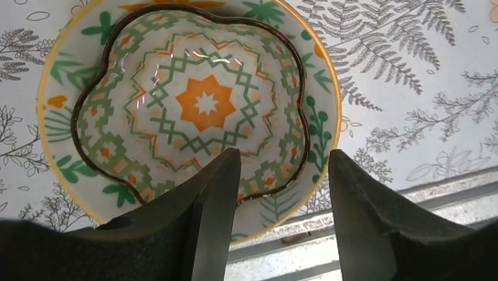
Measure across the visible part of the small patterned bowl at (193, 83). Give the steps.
Real size ~ 10.0 cm
Edges: (77, 103), (301, 105)
Size in the image = sqrt((301 - 77)**2 + (105 - 103)**2) = 224 px
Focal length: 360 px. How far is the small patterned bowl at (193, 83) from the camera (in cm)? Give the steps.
Depth = focal length * real size / size in the image = 360 * 10.0 / 224 = 16.1 cm
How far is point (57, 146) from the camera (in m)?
0.146
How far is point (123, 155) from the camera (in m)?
0.162
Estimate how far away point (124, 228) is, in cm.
7.0
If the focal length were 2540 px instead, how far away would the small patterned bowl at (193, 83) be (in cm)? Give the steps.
Depth = focal length * real size / size in the image = 2540 * 10.0 / 224 = 113.4 cm
